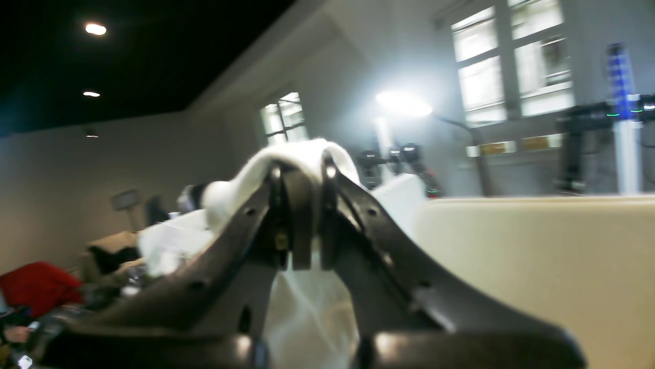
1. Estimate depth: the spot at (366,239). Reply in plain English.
Along the camera's viewing axis, the spot at (366,239) is 0.07 metres out.
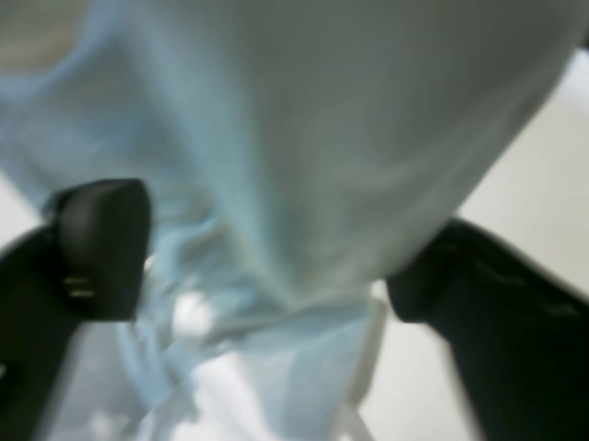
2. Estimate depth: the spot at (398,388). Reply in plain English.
Along the camera's viewing axis, the spot at (398,388) is 0.23 metres out.
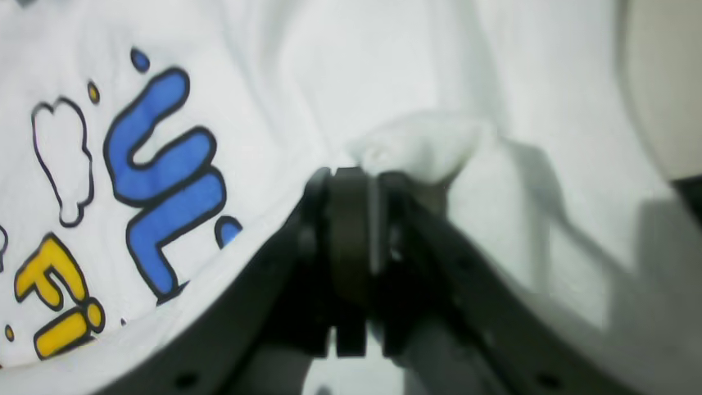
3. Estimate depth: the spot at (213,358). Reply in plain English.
Along the camera's viewing axis, the spot at (213,358) is 0.06 metres out.
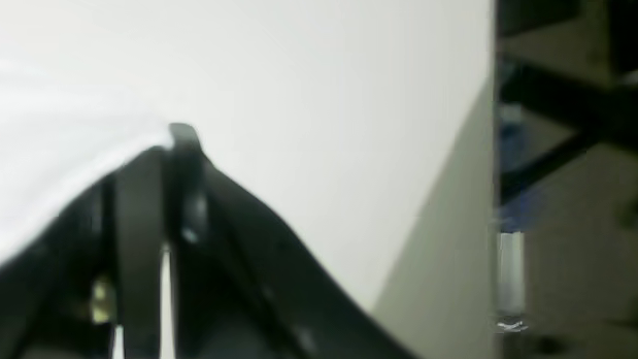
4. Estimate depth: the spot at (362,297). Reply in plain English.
Along the camera's viewing axis, the spot at (362,297) is 0.32 metres out.
